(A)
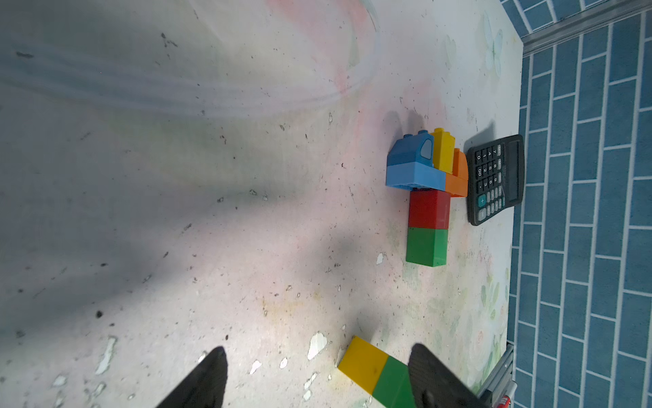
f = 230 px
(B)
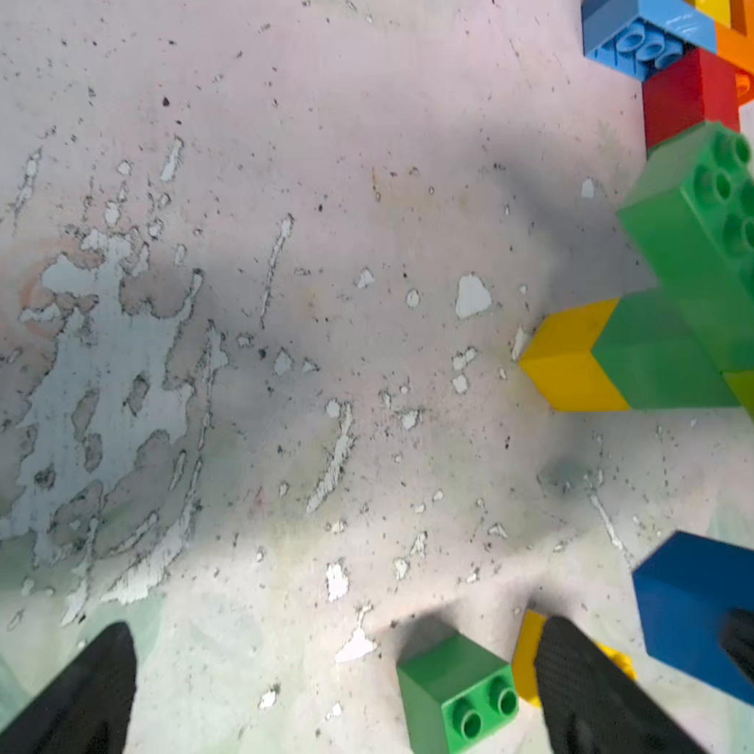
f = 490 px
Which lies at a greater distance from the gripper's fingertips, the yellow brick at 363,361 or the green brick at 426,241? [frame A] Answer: The green brick
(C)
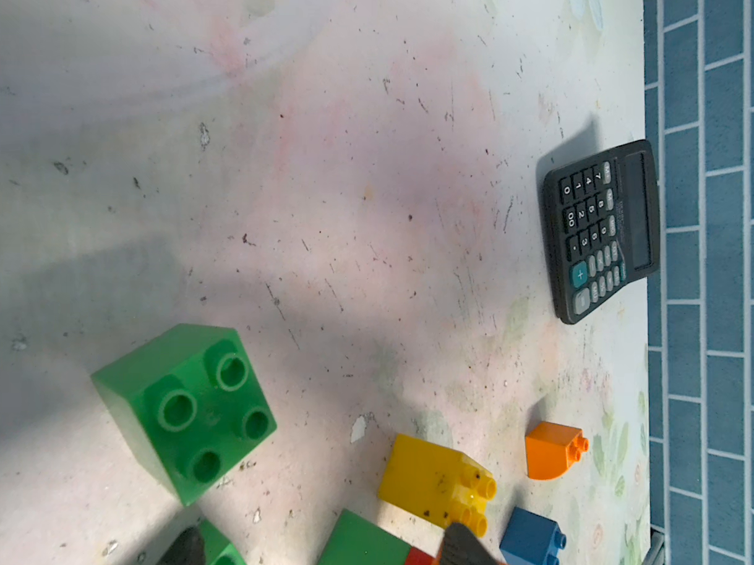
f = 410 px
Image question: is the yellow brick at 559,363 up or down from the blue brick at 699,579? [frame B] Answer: Up
